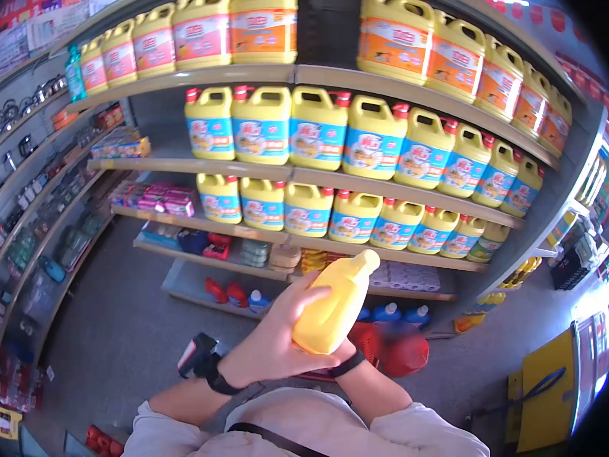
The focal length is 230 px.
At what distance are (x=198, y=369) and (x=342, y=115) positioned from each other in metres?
0.58

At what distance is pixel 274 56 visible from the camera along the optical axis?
40.9 centimetres

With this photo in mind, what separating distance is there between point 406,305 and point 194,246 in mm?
1175

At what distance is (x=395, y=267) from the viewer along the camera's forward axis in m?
1.04

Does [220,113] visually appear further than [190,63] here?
Yes

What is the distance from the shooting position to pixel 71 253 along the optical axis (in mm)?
1245

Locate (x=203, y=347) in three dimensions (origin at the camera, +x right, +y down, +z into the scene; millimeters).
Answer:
(-128, 156, 256)

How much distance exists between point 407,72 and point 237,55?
1.263ft

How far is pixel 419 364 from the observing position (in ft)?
3.86

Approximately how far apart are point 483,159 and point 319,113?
494 millimetres

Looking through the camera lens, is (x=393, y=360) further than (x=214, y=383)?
Yes

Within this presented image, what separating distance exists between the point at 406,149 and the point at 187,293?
4.705ft

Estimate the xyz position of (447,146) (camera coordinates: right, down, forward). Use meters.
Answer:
(0.389, -0.216, 0.514)

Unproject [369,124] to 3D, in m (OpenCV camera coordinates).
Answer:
(0.162, -0.247, 0.508)

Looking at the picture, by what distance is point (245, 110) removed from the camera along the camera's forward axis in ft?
1.67

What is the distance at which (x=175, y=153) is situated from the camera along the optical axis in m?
1.28

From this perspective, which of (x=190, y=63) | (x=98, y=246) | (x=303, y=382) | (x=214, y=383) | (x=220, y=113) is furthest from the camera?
(x=98, y=246)

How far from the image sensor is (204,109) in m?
0.52

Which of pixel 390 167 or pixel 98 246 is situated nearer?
pixel 390 167

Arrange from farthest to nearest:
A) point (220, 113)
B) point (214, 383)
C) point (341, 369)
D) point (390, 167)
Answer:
point (390, 167) → point (220, 113) → point (341, 369) → point (214, 383)

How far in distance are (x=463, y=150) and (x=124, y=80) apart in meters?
0.99

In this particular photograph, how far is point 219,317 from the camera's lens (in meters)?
1.47

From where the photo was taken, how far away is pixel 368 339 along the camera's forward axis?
4.134ft
